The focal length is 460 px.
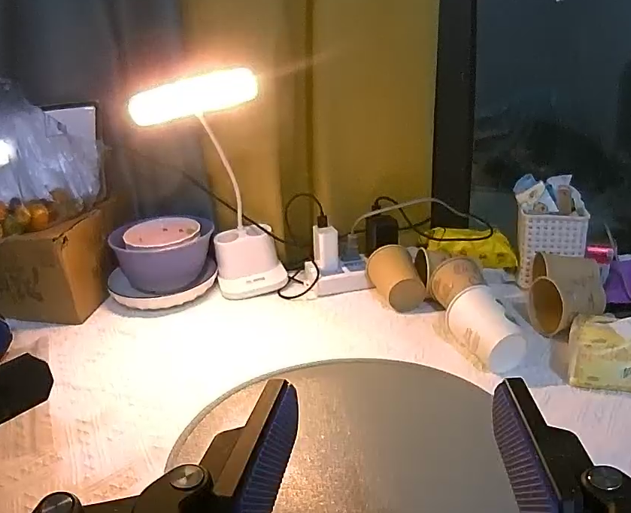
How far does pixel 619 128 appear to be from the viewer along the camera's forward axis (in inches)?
28.76

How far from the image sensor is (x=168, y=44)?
59.6 cm

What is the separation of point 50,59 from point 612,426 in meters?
0.930

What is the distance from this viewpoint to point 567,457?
75 millimetres

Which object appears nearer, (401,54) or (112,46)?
(401,54)

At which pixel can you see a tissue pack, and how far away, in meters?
(625, 351), 0.370 meters

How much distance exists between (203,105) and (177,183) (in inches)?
9.04

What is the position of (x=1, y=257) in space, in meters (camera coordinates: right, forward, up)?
(-0.457, 0.556, 0.001)

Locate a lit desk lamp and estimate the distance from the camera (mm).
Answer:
[191,95], 501 mm

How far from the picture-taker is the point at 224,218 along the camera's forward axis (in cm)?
72.3

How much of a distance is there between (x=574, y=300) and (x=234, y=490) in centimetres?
50.6

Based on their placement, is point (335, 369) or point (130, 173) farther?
point (130, 173)

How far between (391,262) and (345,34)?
322 mm

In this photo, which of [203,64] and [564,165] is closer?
[203,64]

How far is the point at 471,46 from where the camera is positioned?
0.642 meters

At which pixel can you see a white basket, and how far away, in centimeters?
(552, 234), 58.3 centimeters

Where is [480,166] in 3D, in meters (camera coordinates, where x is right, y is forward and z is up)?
(0.277, 0.744, 0.156)

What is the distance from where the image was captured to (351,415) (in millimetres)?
413

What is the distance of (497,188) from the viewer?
0.760 metres

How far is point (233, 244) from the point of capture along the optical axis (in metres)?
0.684
